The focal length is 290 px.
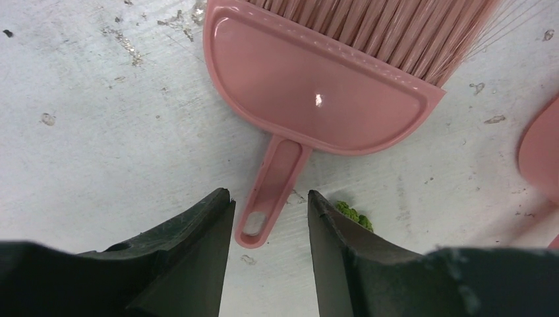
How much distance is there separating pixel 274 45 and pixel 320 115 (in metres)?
0.043

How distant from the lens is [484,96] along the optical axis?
0.153 metres

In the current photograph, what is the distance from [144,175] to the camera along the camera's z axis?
16.7cm

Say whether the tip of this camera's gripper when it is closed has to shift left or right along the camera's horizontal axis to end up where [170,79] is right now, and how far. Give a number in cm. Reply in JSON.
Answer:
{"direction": "left", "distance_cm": 4.9}

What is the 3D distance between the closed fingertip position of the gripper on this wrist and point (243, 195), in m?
0.031

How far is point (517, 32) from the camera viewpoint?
13.9cm

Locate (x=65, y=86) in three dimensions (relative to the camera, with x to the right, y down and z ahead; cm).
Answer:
(-10.8, -3.8, 14.3)

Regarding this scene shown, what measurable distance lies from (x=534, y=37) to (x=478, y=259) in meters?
0.167

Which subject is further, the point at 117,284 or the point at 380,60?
the point at 380,60

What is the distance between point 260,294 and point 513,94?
206 mm

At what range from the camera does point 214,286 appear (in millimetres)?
112

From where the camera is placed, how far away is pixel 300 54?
13.9 centimetres

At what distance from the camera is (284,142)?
159mm

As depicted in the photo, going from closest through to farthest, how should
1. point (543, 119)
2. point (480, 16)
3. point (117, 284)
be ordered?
point (117, 284), point (480, 16), point (543, 119)

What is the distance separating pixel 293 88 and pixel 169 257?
105 millimetres

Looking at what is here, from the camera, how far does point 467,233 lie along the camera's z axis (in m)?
0.195

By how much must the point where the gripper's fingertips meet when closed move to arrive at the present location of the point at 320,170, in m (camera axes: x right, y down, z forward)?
(0.030, -0.012, 0.020)

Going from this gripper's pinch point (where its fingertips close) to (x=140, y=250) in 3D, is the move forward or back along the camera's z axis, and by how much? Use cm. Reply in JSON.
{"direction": "back", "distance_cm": 8.0}

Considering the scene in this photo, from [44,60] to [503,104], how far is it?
0.240 m

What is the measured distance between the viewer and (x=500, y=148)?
0.167 meters

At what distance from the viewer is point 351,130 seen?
158 millimetres

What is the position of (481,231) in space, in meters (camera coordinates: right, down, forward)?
(0.141, 0.048, 0.195)

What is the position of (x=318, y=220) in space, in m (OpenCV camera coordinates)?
(0.016, 0.023, 0.113)

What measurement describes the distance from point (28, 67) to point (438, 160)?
0.738 feet

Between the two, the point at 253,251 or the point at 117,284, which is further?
the point at 253,251

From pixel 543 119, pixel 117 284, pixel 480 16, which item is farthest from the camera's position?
pixel 543 119
